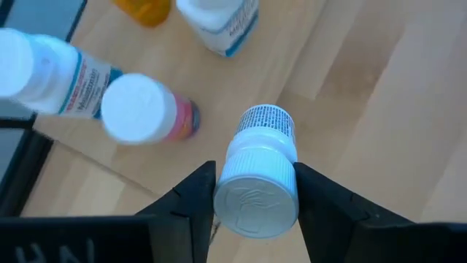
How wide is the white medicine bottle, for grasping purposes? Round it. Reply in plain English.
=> Somewhere near 1 in.
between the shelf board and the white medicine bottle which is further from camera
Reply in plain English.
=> The shelf board, by depth.
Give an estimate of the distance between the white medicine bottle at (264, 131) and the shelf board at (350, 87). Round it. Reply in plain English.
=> Best guess: 6 in.
